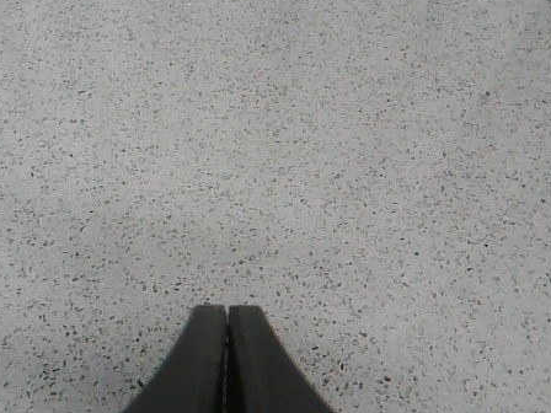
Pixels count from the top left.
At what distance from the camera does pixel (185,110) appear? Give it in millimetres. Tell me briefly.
387 mm, roughly.
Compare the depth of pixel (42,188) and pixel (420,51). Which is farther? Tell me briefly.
Pixel (420,51) is further.
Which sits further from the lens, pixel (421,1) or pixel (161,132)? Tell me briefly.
Pixel (421,1) is the farther one.
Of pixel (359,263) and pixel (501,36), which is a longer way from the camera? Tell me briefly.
Looks like pixel (501,36).
